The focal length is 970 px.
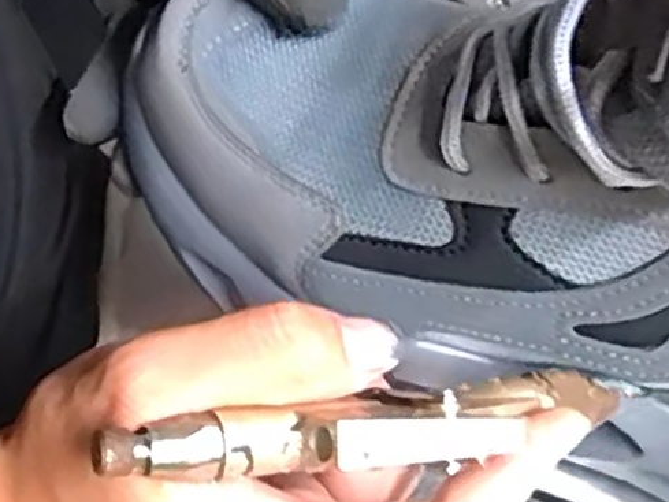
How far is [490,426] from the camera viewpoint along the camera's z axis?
0.201 m

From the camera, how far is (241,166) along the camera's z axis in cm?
27.2

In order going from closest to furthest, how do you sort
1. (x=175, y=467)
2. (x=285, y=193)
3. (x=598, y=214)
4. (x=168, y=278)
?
(x=175, y=467), (x=598, y=214), (x=285, y=193), (x=168, y=278)

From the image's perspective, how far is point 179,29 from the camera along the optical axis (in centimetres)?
28.0

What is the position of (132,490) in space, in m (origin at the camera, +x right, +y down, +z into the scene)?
(-0.042, 0.050, 0.197)

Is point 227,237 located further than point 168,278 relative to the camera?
No

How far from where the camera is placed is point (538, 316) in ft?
0.832

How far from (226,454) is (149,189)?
0.126 meters

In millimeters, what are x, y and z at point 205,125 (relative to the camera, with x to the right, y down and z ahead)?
(-37, -36, 275)

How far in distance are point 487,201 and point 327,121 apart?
0.051 metres

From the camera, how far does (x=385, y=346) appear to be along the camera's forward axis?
0.219 m

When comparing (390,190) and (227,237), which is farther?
(227,237)

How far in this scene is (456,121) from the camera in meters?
0.245

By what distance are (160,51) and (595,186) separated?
13.0cm

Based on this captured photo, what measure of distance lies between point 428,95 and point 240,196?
6.0cm

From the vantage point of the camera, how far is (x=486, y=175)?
0.244 metres

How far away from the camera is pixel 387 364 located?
0.716 feet

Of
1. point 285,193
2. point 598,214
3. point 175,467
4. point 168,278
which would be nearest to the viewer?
point 175,467

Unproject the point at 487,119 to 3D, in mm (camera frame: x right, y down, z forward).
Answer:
(37, -32, 242)

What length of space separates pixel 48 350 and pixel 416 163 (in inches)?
7.25

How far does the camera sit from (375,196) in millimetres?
259

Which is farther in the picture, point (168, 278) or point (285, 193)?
point (168, 278)
